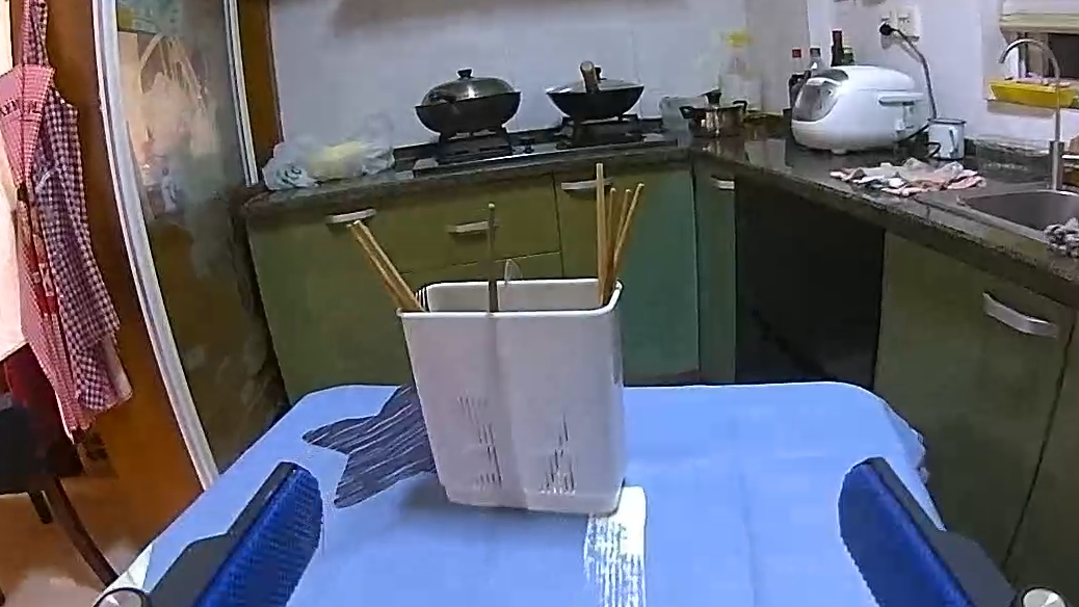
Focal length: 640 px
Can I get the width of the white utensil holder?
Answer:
13.9 cm
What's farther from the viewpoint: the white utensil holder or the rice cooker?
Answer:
The rice cooker
